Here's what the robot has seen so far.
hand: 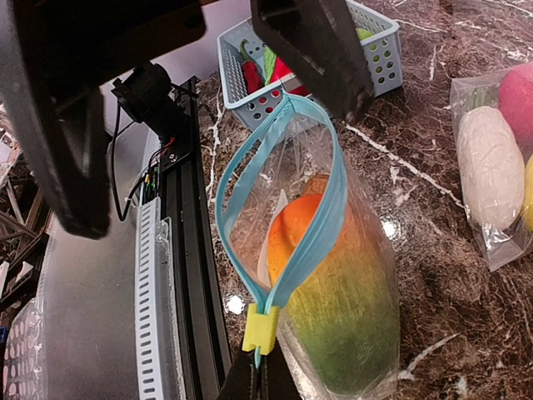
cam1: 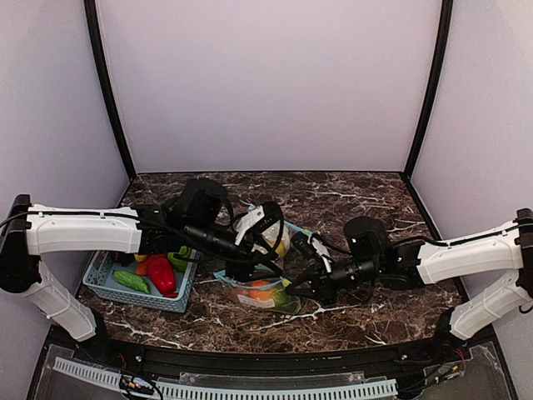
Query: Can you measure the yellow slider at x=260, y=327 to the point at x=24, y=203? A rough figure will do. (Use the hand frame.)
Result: 402 cm
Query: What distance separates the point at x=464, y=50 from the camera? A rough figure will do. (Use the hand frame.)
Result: 28 cm
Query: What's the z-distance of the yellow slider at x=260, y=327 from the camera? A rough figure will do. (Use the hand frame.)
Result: 8 cm
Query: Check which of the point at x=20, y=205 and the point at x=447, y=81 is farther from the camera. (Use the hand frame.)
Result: the point at x=20, y=205
